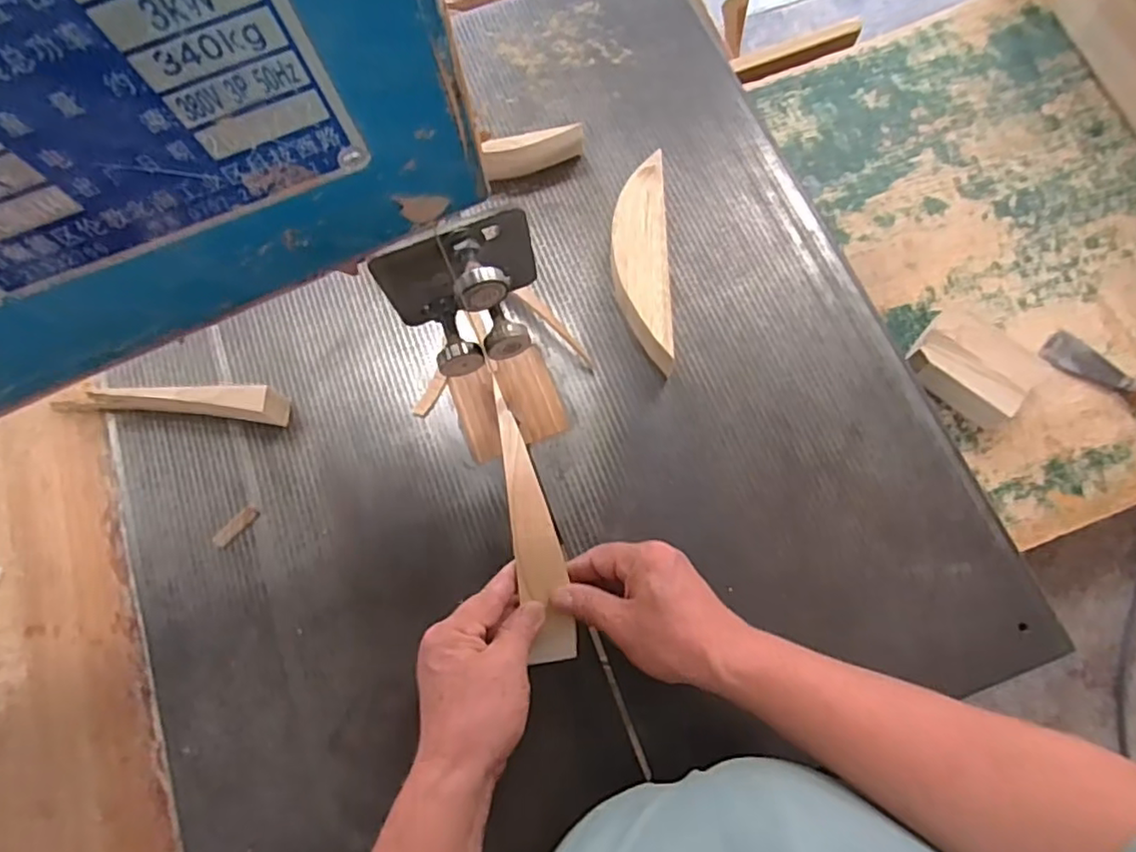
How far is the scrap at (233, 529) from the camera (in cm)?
52.9
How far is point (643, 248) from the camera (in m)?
0.544
